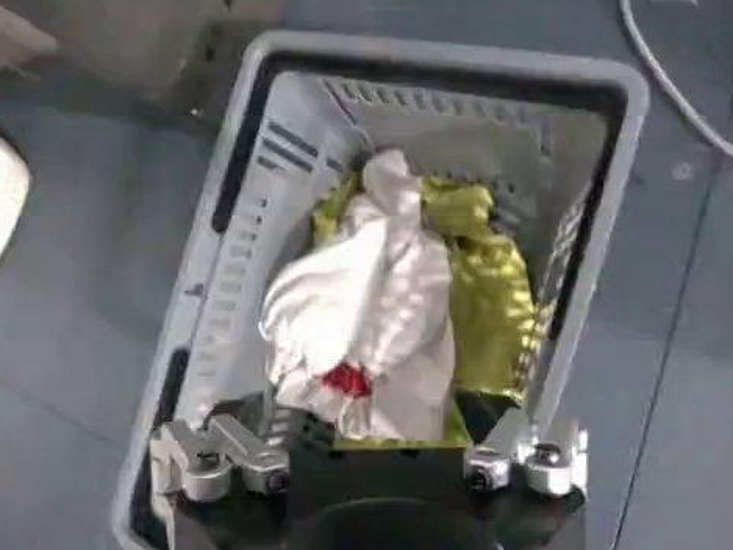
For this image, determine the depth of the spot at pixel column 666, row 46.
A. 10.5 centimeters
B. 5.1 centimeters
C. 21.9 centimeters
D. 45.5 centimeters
D.
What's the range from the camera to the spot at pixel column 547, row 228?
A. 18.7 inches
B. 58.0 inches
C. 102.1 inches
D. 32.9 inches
A.
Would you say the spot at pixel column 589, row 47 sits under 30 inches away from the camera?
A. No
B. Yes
B.
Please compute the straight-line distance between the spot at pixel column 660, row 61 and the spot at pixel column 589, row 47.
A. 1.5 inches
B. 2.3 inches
B.
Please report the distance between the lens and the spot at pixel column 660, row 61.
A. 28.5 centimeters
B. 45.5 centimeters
B.
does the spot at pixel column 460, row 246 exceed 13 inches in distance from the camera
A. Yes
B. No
A.
